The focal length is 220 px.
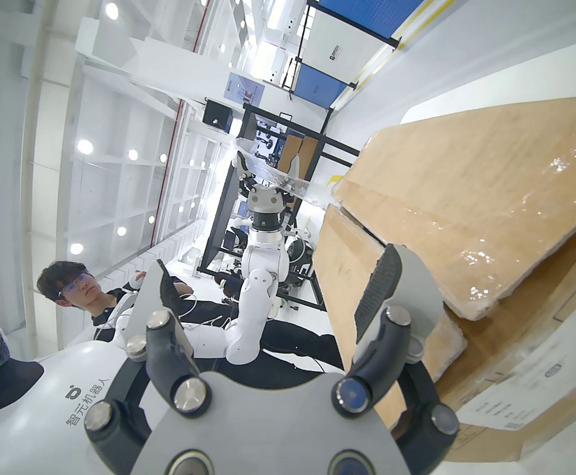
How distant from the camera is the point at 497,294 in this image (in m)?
0.101

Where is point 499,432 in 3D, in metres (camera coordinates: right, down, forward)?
(0.147, 0.130, 0.132)

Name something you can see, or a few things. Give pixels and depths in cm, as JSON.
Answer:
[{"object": "box", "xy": [450, 201], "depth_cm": 15.0}]

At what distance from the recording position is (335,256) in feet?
1.073

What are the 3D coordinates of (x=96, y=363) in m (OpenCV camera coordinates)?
(-0.318, 0.212, 0.364)

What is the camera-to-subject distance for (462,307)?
0.378ft

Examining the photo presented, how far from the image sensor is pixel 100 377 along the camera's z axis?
343 mm

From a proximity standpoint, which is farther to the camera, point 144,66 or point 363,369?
point 144,66

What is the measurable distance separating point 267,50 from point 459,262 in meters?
5.884

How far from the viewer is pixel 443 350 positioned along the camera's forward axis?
119 millimetres

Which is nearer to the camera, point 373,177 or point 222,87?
point 373,177

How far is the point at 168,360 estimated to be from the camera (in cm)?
6.7

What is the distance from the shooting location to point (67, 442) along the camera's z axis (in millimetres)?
258

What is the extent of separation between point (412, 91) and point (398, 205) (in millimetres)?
2126

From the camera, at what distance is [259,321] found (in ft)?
1.767

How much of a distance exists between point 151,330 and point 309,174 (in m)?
0.935

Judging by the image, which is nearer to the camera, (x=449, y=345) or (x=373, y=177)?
(x=449, y=345)

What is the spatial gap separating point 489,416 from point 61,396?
499mm
